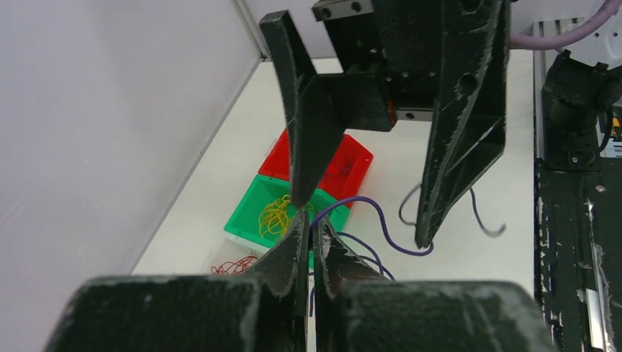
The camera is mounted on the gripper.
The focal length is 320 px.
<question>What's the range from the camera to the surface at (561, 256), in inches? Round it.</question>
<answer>17 inches</answer>
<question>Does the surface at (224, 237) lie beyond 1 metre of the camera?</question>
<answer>No</answer>
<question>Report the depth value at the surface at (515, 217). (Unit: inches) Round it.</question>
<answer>19 inches</answer>
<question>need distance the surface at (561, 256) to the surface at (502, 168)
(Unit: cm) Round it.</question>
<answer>16 centimetres</answer>
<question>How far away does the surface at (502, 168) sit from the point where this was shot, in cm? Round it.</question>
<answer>54 centimetres</answer>
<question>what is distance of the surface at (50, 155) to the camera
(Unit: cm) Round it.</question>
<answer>53 centimetres</answer>
